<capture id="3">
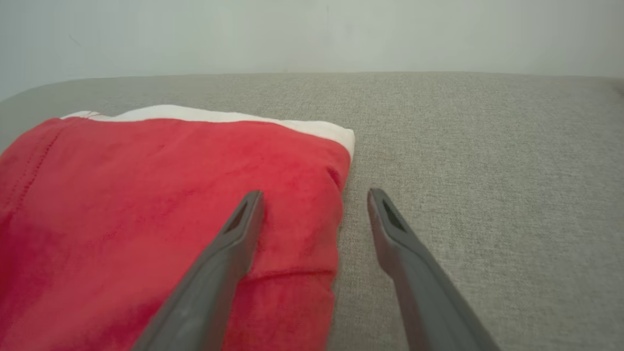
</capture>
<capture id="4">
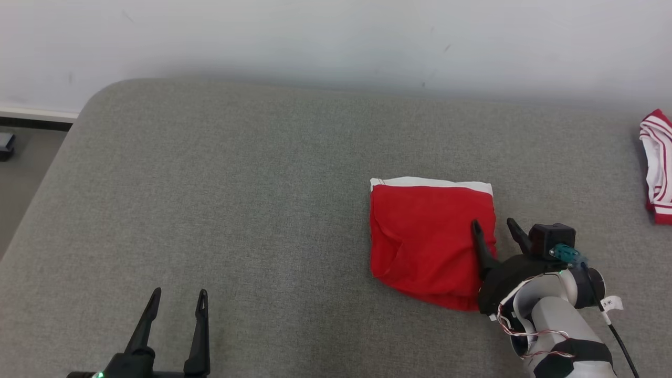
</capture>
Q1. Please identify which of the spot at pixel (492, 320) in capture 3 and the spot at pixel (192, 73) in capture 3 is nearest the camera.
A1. the spot at pixel (492, 320) in capture 3

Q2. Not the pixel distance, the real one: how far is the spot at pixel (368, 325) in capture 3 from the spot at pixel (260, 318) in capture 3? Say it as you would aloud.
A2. five centimetres

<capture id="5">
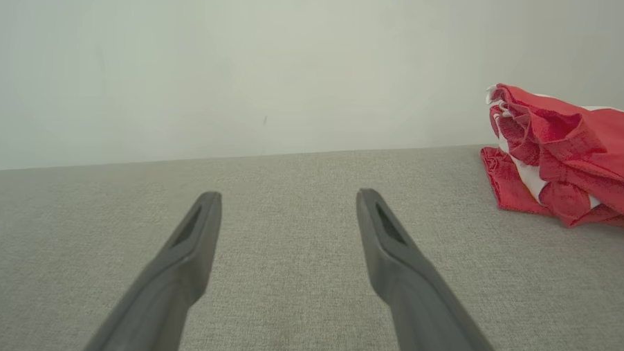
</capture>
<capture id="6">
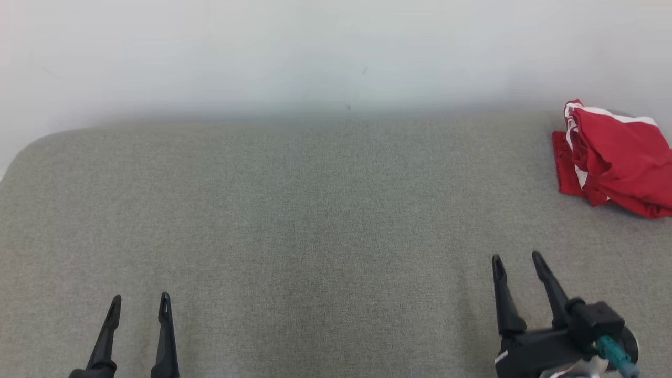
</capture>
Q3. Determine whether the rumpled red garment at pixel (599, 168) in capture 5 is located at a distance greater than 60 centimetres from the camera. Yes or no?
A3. no

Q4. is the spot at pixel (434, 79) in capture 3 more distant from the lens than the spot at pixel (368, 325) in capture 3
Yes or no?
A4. yes

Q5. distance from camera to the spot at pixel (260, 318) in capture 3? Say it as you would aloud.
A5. nine centimetres

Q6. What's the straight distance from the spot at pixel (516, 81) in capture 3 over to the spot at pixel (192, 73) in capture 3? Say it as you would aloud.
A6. fifty-four centimetres

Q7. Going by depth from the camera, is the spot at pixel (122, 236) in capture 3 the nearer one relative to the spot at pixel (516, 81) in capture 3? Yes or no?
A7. yes

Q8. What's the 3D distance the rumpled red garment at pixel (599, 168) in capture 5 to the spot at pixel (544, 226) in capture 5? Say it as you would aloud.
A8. six centimetres

